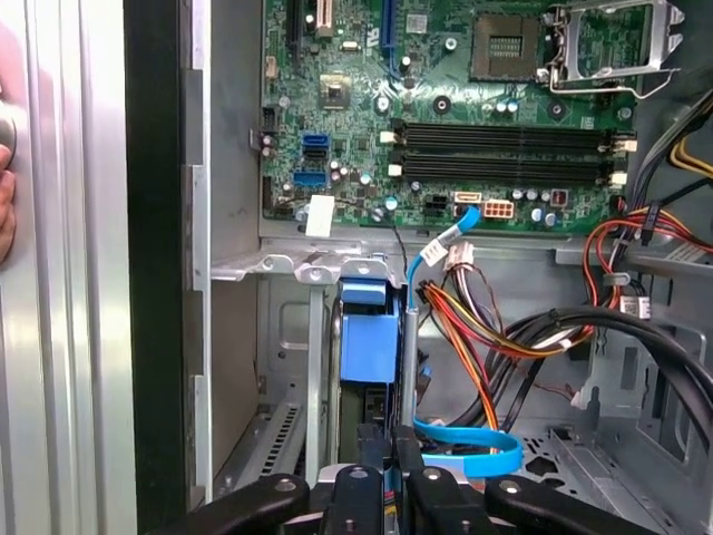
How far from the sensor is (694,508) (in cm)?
22.0

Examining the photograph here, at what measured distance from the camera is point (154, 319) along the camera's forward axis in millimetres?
154

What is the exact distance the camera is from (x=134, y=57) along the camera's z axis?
14.3 cm

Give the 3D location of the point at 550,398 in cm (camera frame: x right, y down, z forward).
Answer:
(14.5, 9.3, 32.6)

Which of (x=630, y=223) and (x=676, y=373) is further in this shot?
(x=630, y=223)

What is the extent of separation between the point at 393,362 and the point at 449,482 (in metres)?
0.065

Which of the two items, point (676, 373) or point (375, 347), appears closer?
point (375, 347)

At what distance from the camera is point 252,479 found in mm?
225

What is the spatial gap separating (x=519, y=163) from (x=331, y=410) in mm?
203

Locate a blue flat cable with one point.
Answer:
(504, 458)

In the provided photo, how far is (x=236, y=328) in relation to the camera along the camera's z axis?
10.79 inches

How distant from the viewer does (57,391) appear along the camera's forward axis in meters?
0.349

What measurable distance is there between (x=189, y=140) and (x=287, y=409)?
0.218 meters

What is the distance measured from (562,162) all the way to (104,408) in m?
0.387

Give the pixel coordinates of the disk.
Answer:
[368,341]

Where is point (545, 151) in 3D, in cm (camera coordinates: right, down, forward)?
(12.3, -7.9, 28.4)

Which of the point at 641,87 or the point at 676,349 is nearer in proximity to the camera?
the point at 676,349

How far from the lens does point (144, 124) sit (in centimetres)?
14.6

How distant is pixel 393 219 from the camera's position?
0.987 ft
